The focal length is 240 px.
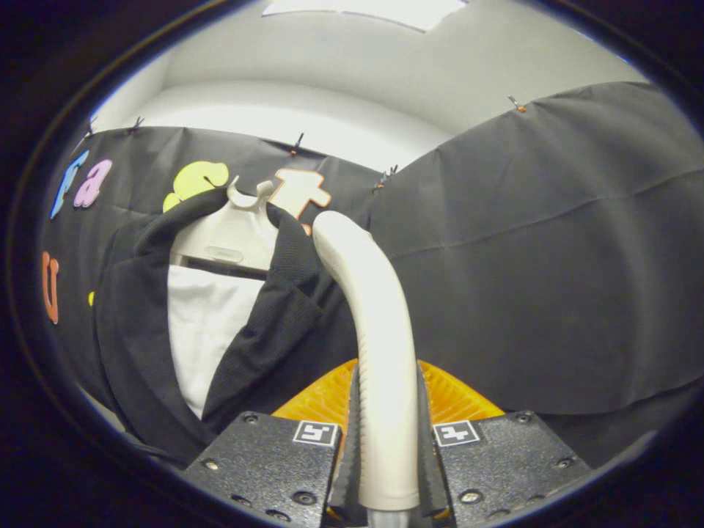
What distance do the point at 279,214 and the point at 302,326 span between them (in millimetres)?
147

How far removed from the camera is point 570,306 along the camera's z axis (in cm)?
21.4

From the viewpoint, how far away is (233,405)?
0.489 feet

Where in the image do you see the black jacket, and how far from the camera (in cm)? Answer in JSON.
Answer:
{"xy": [268, 323], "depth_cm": 18.8}

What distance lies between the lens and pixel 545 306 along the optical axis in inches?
9.82

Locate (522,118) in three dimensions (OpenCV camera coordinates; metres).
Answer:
(0.349, -0.377, 0.310)

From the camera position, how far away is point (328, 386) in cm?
10.3

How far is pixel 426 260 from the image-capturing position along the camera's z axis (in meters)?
0.481

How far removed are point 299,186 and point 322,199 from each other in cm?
8.9

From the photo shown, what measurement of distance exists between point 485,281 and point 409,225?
0.266 metres

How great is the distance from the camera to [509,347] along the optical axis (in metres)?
0.281

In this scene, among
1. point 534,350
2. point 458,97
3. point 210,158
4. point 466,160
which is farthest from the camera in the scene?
point 458,97

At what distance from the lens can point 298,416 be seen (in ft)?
0.246

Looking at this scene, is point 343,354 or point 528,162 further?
point 528,162

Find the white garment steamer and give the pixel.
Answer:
(375, 345)

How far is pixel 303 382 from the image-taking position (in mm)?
185

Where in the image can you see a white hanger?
(232, 235)

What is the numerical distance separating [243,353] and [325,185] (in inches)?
26.77

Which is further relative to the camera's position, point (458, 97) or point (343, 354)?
point (458, 97)

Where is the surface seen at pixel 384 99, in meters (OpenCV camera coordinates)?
(0.174, -1.467, 1.381)
